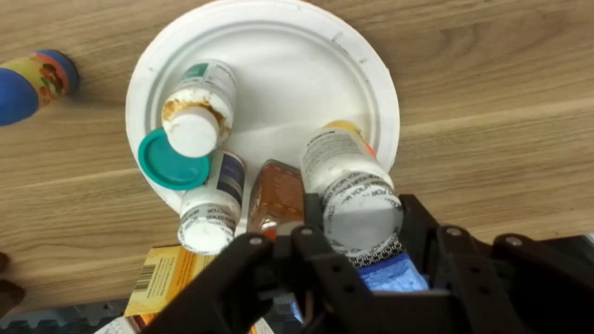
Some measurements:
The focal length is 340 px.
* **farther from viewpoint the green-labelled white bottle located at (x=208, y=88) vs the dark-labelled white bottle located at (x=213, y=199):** dark-labelled white bottle
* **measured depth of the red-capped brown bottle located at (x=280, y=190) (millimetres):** 272
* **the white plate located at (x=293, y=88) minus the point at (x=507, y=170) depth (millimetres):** -55
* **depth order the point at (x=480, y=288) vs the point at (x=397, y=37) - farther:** point at (x=397, y=37)
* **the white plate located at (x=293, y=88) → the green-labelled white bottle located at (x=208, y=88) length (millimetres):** 89
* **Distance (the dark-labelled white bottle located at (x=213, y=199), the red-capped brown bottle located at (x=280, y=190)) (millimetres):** 53
